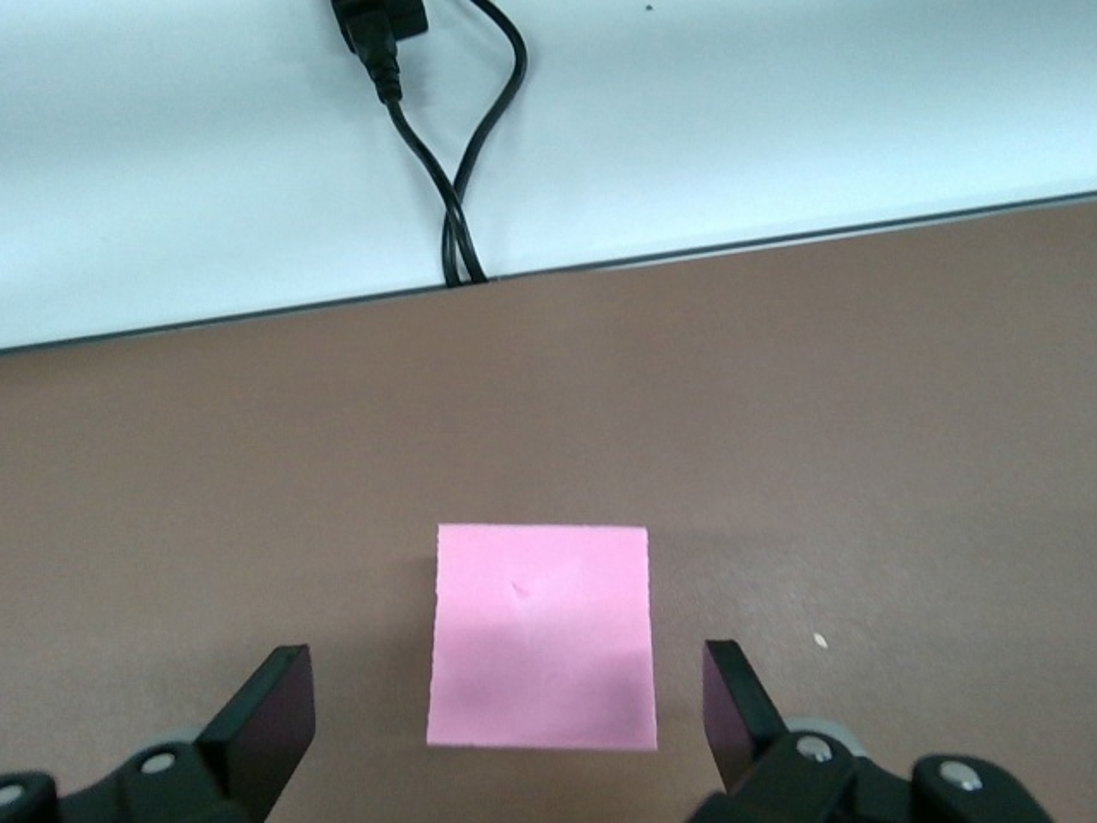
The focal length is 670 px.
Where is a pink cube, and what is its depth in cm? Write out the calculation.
Pixel: (542, 635)
Edge pixels: (542, 747), (547, 524)
Span in the image = √((547 - 542)² + (747 - 524)²) = 223 px
Real span ≈ 6.2 cm
Distance = focal length × real span / span in the image = 670 × 6.2 / 223 = 18.6 cm
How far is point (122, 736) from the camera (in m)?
0.240
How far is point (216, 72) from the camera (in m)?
0.350
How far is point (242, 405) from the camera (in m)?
0.280
